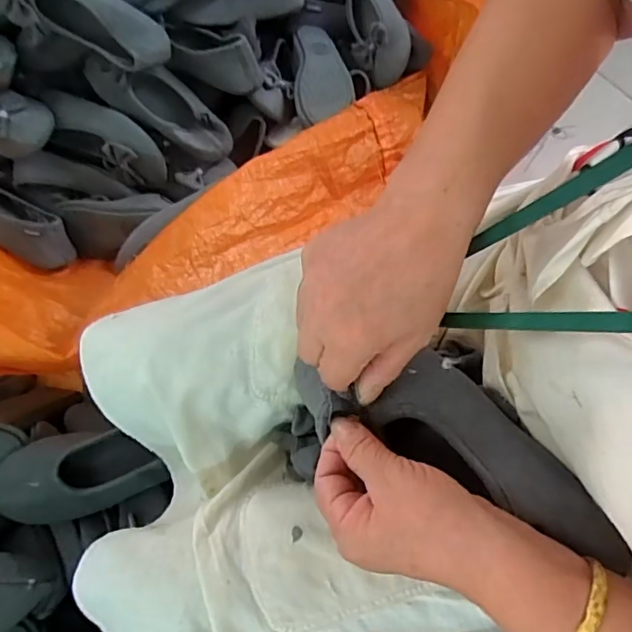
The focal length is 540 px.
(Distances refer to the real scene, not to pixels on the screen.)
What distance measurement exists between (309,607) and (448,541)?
0.138 meters

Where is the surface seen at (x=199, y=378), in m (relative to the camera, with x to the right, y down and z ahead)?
(-0.087, 0.047, 0.411)

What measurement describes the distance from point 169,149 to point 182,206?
11.7 centimetres

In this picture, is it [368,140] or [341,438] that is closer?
[341,438]

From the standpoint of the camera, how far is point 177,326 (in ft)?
1.402

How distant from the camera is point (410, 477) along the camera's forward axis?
11.38 inches

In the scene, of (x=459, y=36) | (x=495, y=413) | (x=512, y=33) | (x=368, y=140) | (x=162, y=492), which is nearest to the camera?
(x=512, y=33)

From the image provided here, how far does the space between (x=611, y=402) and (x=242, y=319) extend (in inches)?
10.34

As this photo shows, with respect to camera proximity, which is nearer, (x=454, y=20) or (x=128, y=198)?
(x=128, y=198)

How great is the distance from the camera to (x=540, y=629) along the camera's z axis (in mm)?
254

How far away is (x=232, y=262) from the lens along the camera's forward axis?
28.43 inches

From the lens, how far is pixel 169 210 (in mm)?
808

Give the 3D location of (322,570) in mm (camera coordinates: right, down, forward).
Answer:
(5, 172, 367)

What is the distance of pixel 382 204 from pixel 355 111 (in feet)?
1.940

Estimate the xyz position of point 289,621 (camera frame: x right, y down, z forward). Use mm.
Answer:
(-17, 199, 355)

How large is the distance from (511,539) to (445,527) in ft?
0.111

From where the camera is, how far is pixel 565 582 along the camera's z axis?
260 millimetres

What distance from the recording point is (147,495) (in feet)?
2.181

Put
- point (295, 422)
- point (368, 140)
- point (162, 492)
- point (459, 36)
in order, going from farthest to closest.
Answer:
point (459, 36)
point (368, 140)
point (162, 492)
point (295, 422)

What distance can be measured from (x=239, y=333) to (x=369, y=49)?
0.680 metres

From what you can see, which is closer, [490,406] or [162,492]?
[490,406]

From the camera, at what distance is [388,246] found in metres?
0.290

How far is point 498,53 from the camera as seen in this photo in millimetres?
288
